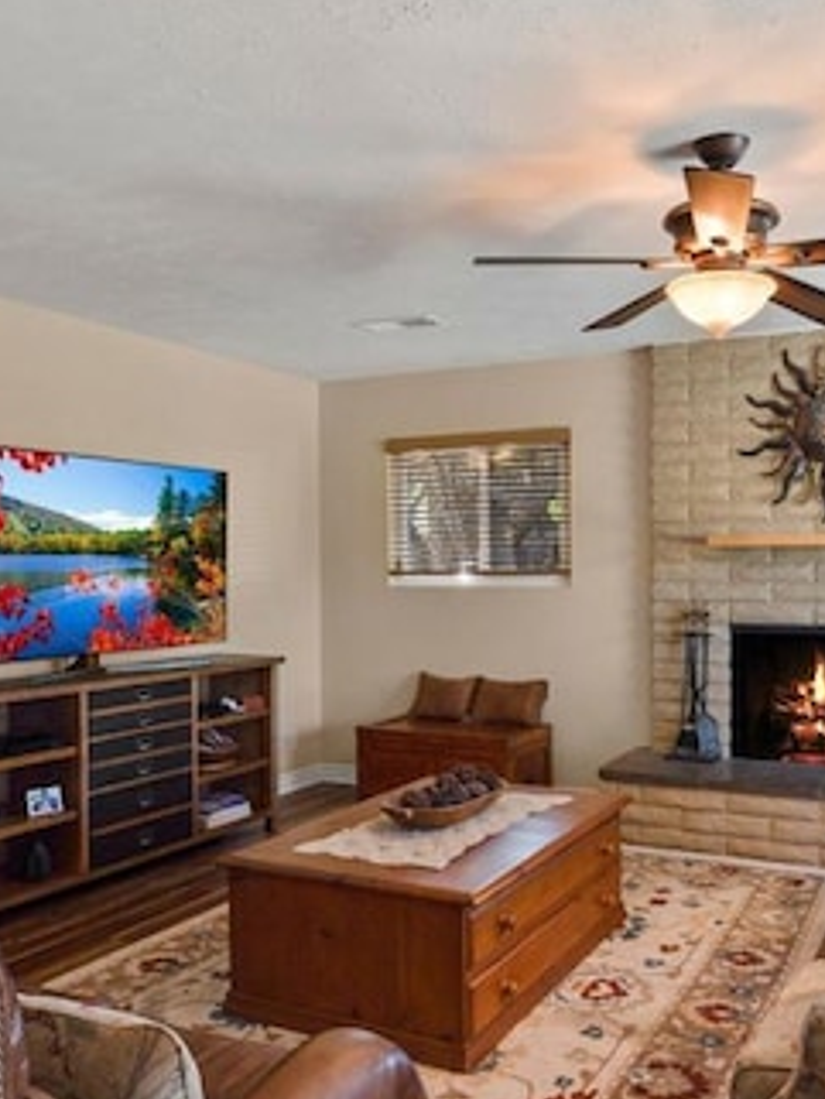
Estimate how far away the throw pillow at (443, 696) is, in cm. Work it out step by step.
Endpoints: (413, 696), (474, 696)
Actual size ~ 34.5 cm
Apparent size = 474 - 413 = 61 px
Focal length ~ 990 px
Distance = focal length * actual size / apparent size = 990 * 34.5 / 61 = 559.9 cm
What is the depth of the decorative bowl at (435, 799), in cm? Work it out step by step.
Endpoints: (388, 820), (500, 780)
Actual size ~ 37.2 cm
Apparent size = sqrt((500 - 388)**2 + (820 - 780)**2) = 119 px
Distance = focal length * actual size / apparent size = 990 * 37.2 / 119 = 309.5 cm
